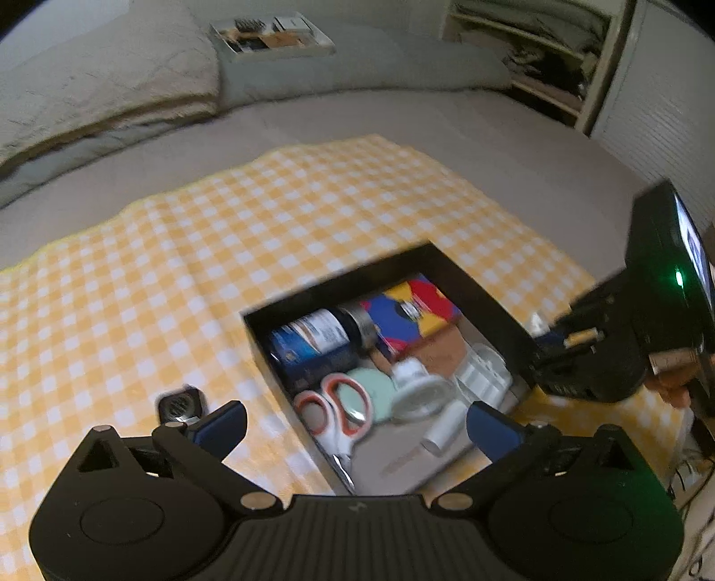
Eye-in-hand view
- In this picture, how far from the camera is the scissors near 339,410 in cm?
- approximately 25.1 cm
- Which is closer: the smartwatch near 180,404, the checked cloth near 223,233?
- the smartwatch
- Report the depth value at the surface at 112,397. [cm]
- approximately 24.1 cm
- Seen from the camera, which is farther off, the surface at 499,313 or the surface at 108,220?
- the surface at 108,220
